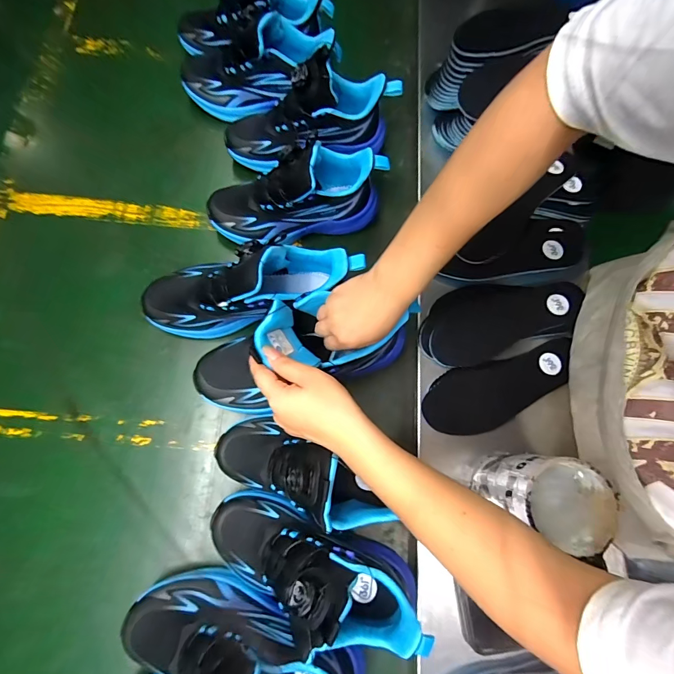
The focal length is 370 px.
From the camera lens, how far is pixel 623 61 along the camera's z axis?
7.88 inches

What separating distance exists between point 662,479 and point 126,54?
868 mm

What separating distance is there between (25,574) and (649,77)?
0.68 metres

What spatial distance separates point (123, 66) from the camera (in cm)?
59.7

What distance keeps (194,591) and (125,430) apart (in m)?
0.20

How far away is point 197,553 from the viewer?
16.39 inches

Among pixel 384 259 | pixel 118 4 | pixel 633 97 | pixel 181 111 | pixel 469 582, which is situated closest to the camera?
pixel 633 97

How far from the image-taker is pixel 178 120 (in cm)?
57.1

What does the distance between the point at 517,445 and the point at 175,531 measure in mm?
462

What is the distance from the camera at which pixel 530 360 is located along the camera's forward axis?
0.46 m

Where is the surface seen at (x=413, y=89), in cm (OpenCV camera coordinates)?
(12.7, -41.2, 61.1)

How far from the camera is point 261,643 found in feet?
1.08

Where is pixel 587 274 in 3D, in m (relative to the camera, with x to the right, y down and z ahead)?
(0.357, -0.089, 0.524)

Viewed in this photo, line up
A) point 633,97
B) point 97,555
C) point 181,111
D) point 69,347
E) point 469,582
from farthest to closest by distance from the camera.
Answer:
point 181,111 > point 69,347 > point 97,555 > point 469,582 > point 633,97

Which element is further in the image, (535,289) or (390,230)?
(390,230)

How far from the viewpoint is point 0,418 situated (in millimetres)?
451

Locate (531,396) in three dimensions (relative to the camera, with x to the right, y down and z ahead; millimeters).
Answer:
(242, 74, 455)

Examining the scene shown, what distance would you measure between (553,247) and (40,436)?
697 millimetres

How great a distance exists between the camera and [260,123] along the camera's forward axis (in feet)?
1.67

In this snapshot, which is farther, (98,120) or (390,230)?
(98,120)

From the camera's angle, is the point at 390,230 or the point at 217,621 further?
the point at 390,230

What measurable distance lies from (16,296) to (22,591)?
35.6cm

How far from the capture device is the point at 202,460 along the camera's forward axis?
0.45 metres
